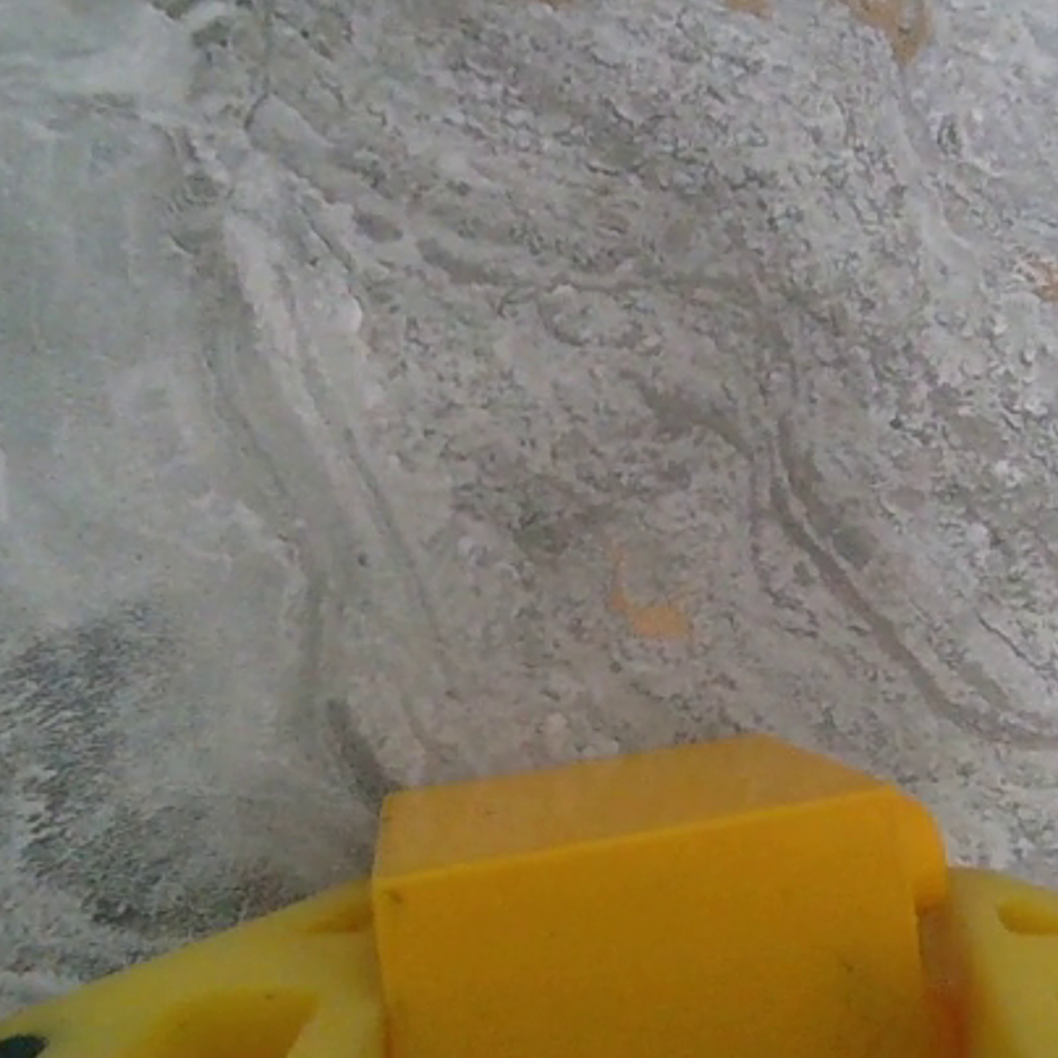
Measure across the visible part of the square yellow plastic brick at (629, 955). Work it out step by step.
Actual size ≈ 3.8 cm
Edge pixels: (381, 955), (917, 955)
Size in the image = 917 - 381 = 536 px
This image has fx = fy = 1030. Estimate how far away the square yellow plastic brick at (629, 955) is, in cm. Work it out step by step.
Distance from the camera = focal length * actual size / size in the image = 1030 * 3.8 / 536 = 7.3 cm
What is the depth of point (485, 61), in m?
0.103
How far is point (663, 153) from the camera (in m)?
0.107
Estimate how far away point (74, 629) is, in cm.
9.2
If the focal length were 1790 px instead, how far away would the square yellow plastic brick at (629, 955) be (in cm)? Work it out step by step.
Distance from the camera = focal length * actual size / size in the image = 1790 * 3.8 / 536 = 12.7 cm
